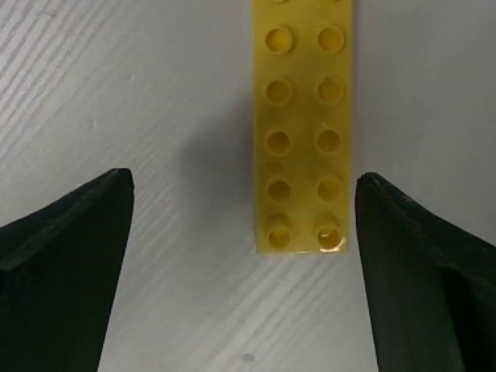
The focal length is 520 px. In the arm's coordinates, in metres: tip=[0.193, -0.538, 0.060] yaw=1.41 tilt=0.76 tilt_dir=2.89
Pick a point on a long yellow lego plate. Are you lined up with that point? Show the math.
Long yellow lego plate: at (303, 106)
Where the gripper would land, going straight down: (236, 162)
Offset right in the image: about 0.021 m
Offset up in the image: about 0.021 m
Image right, in the arm's axes = (cos(yaw), sin(yaw)) = (cos(1.41), sin(1.41)) = (0.160, 0.987)
Image up, in the arm's axes = (-sin(yaw), cos(yaw)) = (-0.987, 0.160)
Move = offset right * image right + offset up * image up = 0.021 * (0.160, 0.987) + 0.021 * (-0.987, 0.160) = (-0.017, 0.024) m
Target = tip + move = (0.193, -0.538) + (-0.017, 0.024) = (0.176, -0.514) m
Distance to move = sqrt((-0.017)^2 + 0.024^2) = 0.029 m
Lined up (within 0.02 m)? 0.029 >= 0.02, so no
